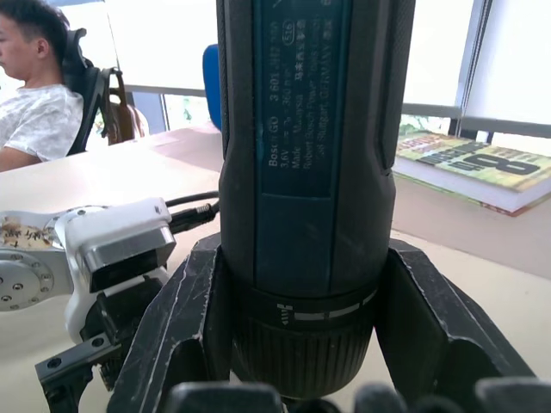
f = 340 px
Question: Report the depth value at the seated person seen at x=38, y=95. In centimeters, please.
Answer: 112.1 cm

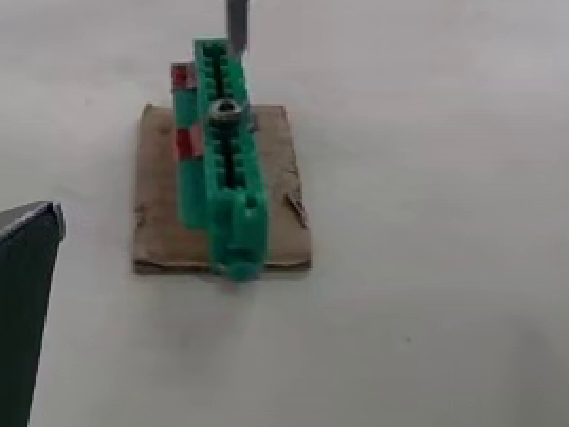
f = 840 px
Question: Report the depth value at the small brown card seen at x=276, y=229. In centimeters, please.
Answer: 13.8 cm

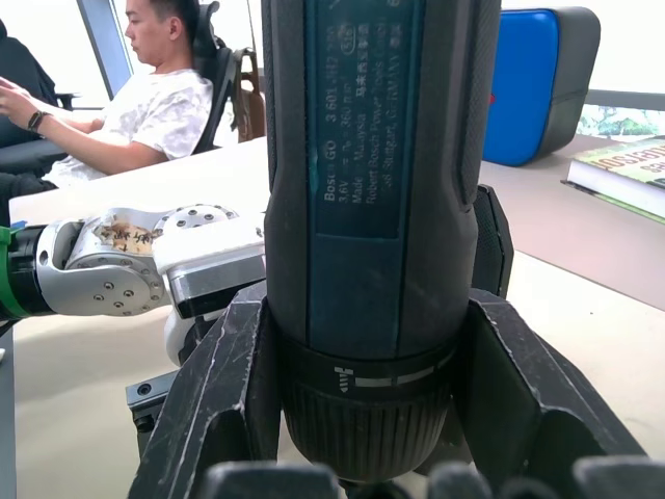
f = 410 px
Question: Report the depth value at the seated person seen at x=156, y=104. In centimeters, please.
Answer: 116.3 cm

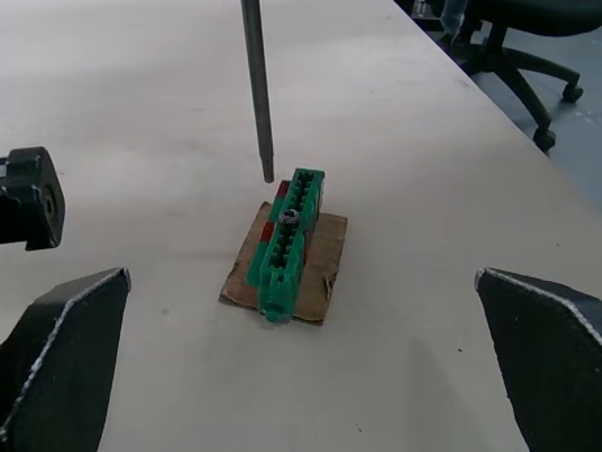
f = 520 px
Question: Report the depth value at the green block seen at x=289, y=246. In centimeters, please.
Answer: 12.6 cm

